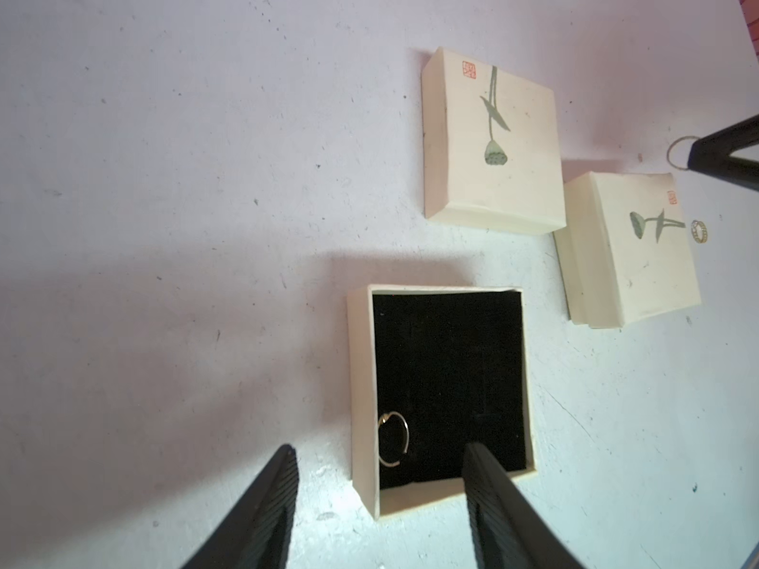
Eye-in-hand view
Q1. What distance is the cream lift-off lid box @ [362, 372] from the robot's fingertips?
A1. 48 millimetres

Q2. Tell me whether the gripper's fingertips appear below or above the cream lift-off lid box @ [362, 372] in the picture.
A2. below

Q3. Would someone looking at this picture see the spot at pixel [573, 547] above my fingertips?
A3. no

